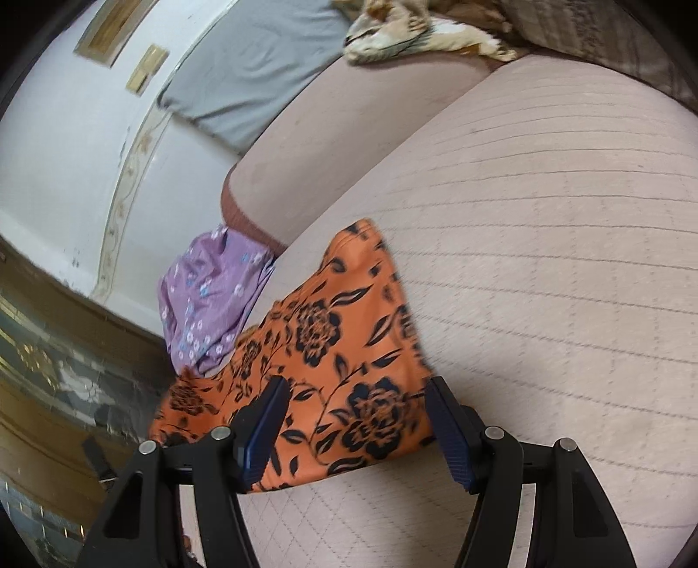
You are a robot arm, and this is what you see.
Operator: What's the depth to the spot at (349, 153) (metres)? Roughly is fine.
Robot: The camera is 0.46 m from the spot at (349, 153).
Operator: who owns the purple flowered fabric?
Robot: Can't tell, a photo doesn't show who it belongs to.
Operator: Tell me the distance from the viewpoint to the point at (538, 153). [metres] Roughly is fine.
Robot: Its depth is about 0.20 m.
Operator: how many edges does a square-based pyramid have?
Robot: 8 edges
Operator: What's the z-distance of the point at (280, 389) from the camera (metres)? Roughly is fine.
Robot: Close to 0.10 m.
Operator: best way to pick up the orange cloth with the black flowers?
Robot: Pinch a raised fold near the middle and lift slowly so it doesn't drag on the seat.
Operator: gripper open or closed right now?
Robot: open
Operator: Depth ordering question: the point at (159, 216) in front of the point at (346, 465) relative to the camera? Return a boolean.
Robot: false
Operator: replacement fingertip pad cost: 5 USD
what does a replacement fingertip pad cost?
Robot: 5 USD
